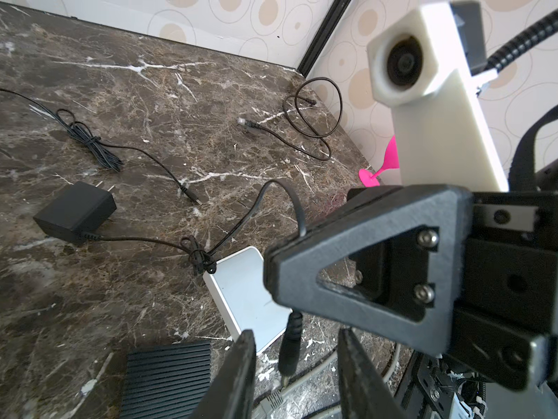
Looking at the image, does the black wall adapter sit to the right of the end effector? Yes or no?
No

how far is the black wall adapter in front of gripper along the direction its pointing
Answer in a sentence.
The fingertips would come level with the black wall adapter after a forward move of 14.0 centimeters.

